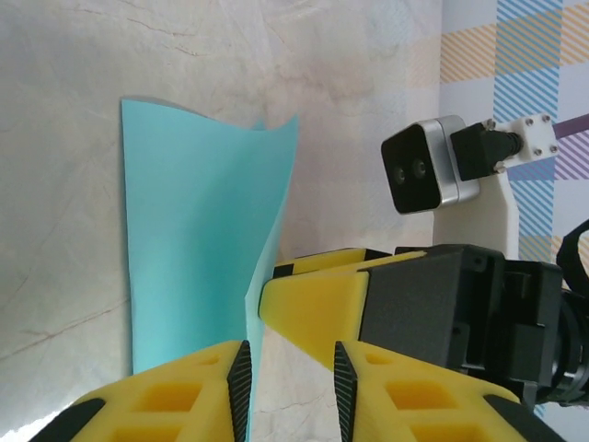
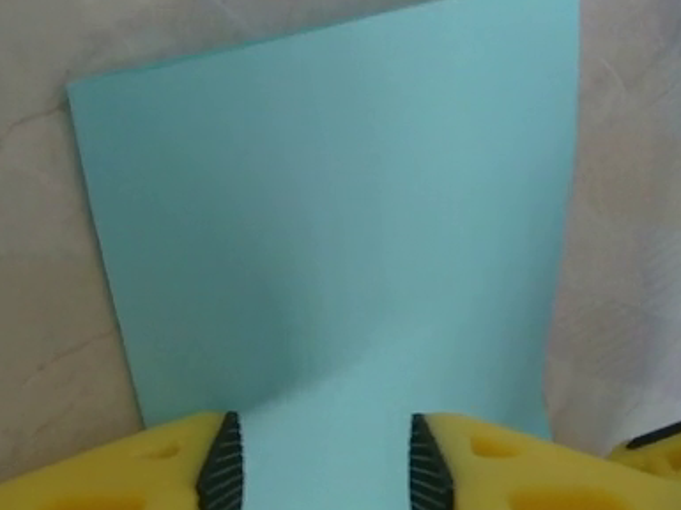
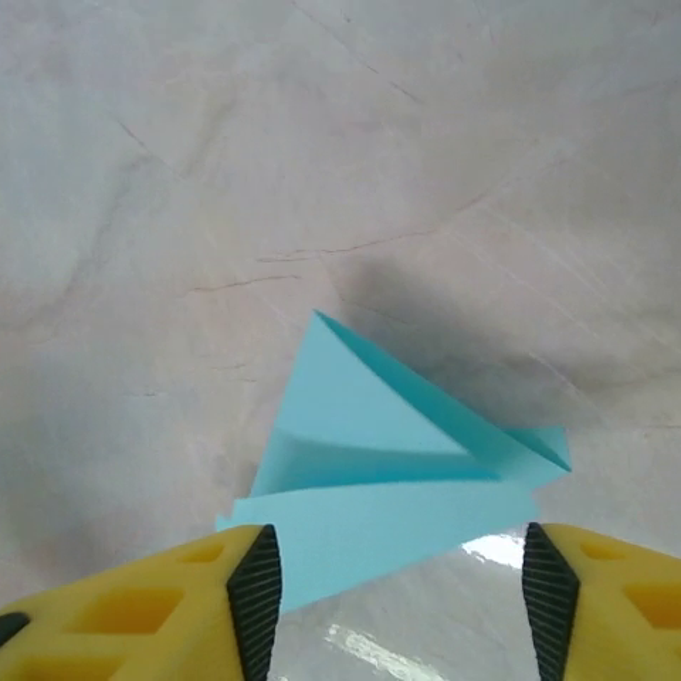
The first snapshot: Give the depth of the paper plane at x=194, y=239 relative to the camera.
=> approx. 5.6 inches
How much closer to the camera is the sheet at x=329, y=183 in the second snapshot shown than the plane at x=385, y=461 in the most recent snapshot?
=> 1.8 inches
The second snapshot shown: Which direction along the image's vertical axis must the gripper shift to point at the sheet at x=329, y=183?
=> up
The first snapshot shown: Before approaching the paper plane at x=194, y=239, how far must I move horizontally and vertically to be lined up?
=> left 1.5 inches and up 0.2 inches
